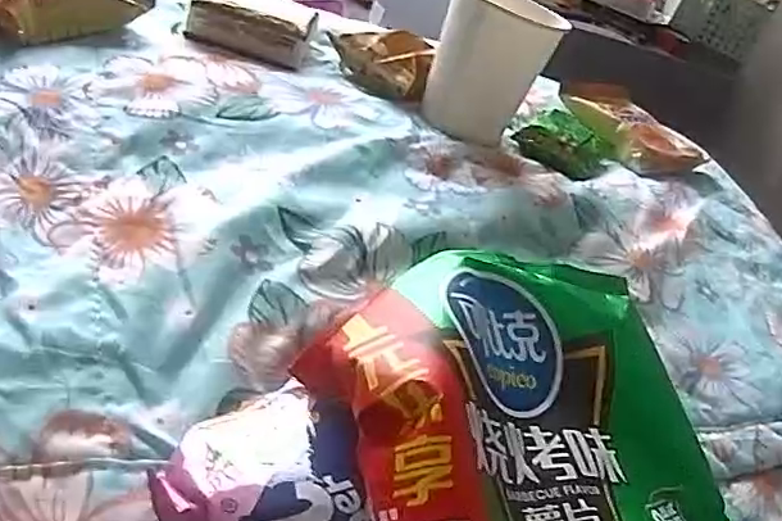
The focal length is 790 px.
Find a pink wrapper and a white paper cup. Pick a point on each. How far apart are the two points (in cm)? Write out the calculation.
Pink wrapper: pixel (258, 497), depth ≈ 21.6 cm
White paper cup: pixel (500, 39), depth ≈ 40.5 cm
Difference in the image plane ≈ 22.8 cm
Depth difference = 40.5 − 21.6 = 18.9 cm
Distance = √(difference in the image plane² + depth difference²) = √(22.8² + 18.9²) = 29.6 cm
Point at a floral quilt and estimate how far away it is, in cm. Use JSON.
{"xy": [37, 258], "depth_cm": 26.3}
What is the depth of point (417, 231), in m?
0.349
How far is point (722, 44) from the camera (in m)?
1.290
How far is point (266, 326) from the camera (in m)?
0.280
